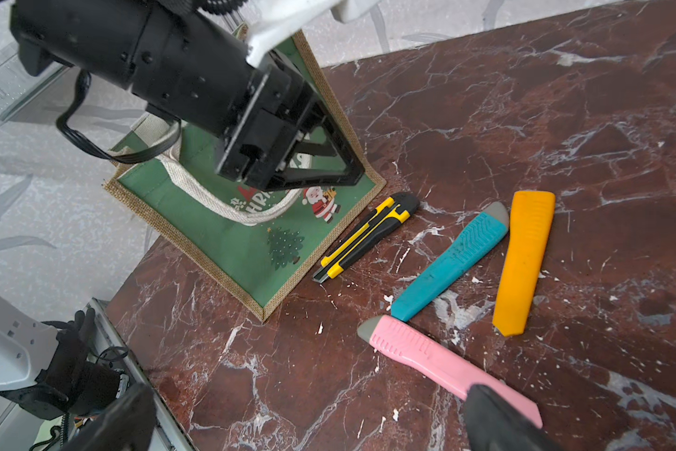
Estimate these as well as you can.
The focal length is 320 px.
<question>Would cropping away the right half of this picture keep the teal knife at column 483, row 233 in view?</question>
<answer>No</answer>
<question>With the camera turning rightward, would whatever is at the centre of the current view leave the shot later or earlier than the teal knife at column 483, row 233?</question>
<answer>Earlier</answer>
